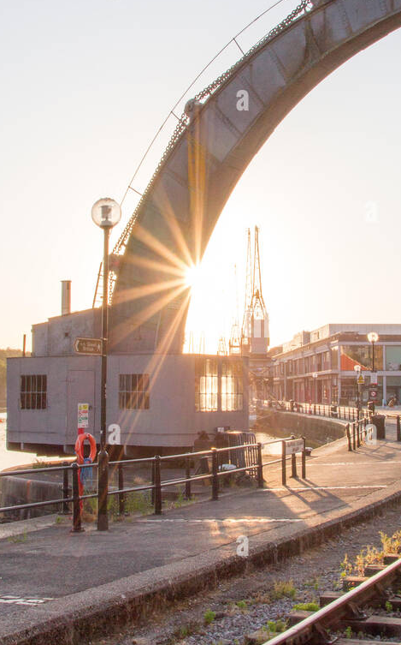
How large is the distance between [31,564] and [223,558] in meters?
2.22

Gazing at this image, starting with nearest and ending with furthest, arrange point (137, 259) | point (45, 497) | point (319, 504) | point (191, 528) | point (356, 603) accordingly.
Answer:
point (356, 603)
point (191, 528)
point (319, 504)
point (45, 497)
point (137, 259)

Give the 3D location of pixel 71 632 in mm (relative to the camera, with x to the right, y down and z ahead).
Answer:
(-1107, 2654, 6867)

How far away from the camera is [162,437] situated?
28035mm

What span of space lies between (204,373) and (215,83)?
969 cm

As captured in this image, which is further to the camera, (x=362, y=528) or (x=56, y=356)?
(x=56, y=356)

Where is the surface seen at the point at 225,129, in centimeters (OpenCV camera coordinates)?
(81, -617, 2633)

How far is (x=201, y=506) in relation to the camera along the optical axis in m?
14.6

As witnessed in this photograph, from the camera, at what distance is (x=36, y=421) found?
3028cm

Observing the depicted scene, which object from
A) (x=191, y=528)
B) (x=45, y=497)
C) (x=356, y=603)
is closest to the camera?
(x=356, y=603)

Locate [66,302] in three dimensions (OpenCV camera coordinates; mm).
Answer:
(-5981, -852, 36591)

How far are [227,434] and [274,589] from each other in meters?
19.6

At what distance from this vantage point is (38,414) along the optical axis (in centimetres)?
3028

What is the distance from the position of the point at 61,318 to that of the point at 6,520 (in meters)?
10.2

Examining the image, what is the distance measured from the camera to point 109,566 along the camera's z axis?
9.06 meters

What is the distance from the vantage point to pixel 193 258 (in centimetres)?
2813

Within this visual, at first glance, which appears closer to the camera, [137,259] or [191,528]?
[191,528]

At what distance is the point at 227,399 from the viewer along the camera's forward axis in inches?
1169

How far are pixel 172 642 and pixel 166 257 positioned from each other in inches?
853

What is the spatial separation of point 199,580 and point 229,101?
791 inches

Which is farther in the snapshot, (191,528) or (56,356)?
(56,356)

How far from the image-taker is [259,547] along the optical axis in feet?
33.0

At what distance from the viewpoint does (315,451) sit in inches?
1240
